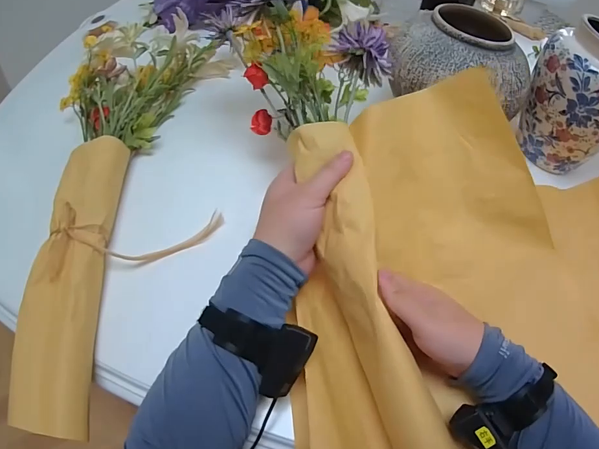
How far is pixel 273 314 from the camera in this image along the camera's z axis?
0.362m

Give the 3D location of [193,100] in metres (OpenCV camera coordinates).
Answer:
(-0.187, -0.215, 0.649)

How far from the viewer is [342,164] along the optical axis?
390mm

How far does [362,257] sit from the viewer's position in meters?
0.353

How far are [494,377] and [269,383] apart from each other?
204mm

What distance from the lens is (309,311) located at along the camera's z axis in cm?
40.6

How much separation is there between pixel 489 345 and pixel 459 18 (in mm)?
421

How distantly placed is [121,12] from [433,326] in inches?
40.97

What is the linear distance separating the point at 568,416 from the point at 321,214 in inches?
12.09

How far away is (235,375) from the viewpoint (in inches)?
13.00

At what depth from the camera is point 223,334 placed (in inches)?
13.39

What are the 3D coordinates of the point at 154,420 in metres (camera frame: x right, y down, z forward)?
(-0.134, 0.162, 0.302)

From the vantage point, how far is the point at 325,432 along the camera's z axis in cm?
32.1

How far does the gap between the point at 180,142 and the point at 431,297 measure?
439 millimetres

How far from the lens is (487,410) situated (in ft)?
1.011

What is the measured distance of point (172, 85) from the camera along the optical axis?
2.056ft

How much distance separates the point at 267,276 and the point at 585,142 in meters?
0.484

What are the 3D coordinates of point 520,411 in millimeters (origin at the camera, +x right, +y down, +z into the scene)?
(198, 168, 292)
